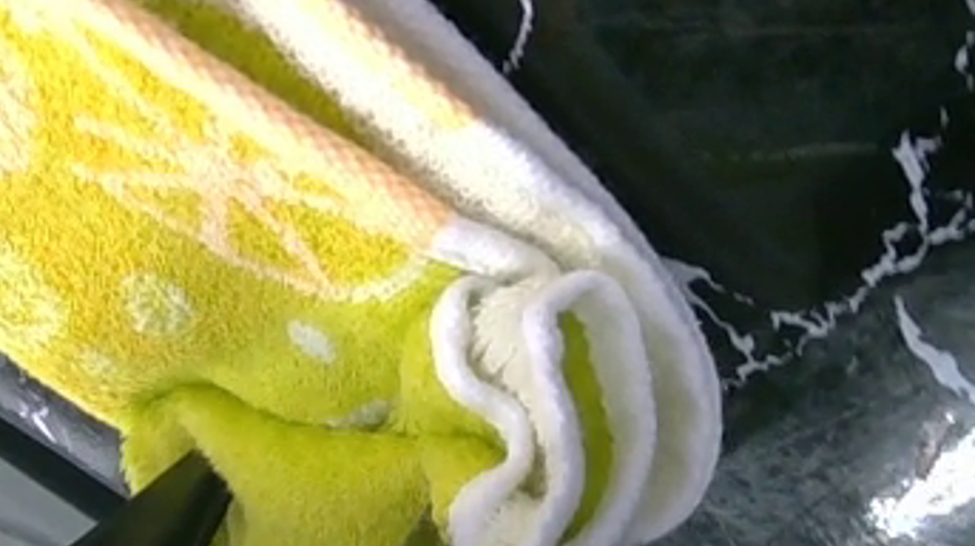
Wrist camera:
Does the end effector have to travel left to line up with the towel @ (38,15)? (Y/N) Y.
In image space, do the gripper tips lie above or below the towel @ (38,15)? Below.
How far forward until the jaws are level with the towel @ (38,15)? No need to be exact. 3cm.
